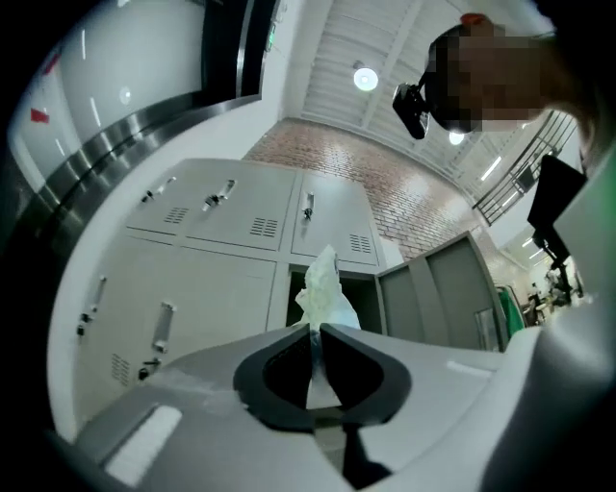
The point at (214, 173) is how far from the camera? About 40.3 cm.
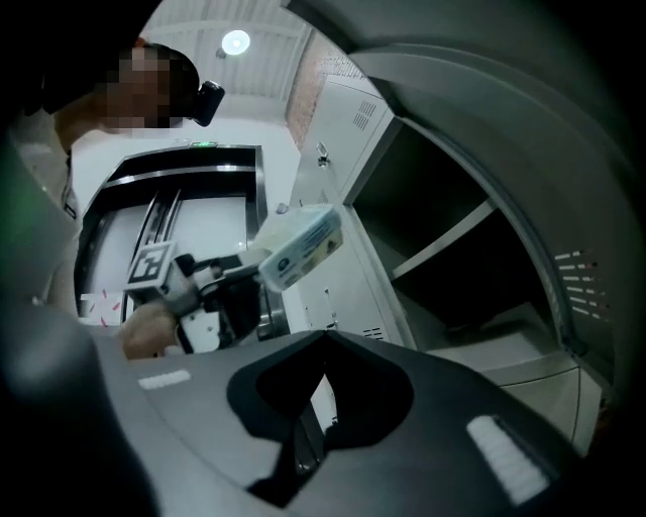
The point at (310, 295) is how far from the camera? About 66.3 cm.
